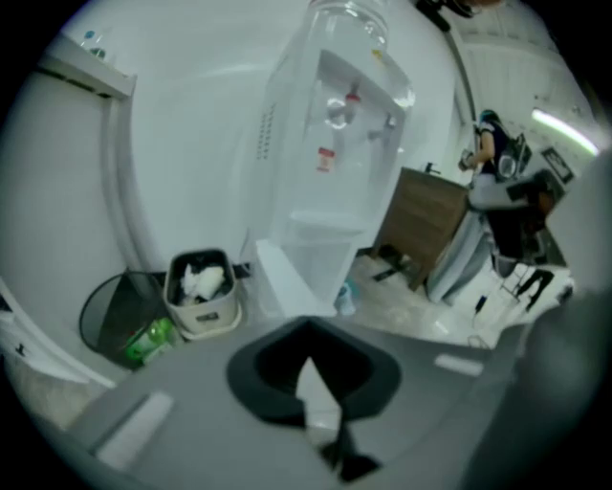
Question: Taking depth into account, what's the distance between the spot at (343, 149) and the beige trash bin near (202, 293)? (in mm) Answer in JSON.
Answer: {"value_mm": 500}

Question: How far away from the viewer does the beige trash bin near (202, 293) sit? (in mm) Answer in JSON.
Answer: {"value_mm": 344}

Question: How far from the camera would you say the spot at (334, 160) is? (in mm) Answer in JSON.
Answer: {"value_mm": 253}

